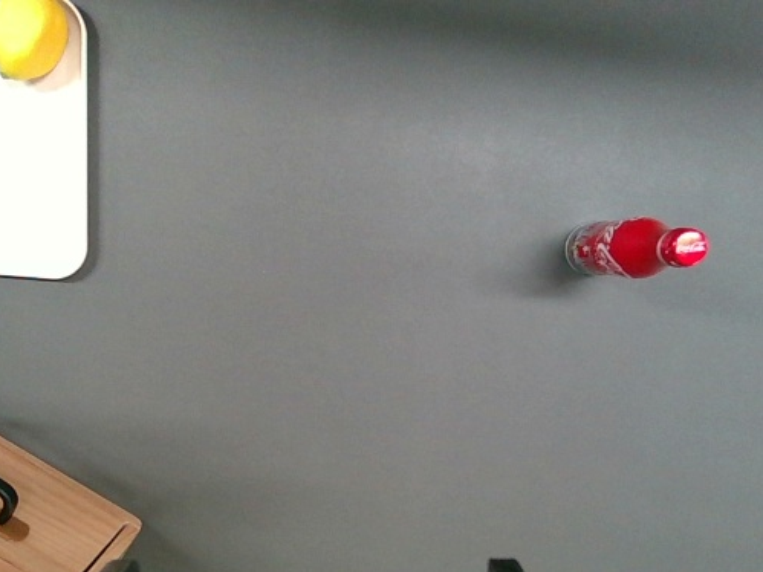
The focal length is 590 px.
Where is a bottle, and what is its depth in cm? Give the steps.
Pixel: (632, 248)
Endpoints: (637, 217), (637, 277)
Size in the image = 277 - 217 = 60 px
True size: about 5.0 cm
Depth = focal length * true size / size in the image = 590 * 5.0 / 60 = 49.2 cm
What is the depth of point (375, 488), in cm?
63.9
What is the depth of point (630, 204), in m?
0.583
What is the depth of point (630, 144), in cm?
57.1
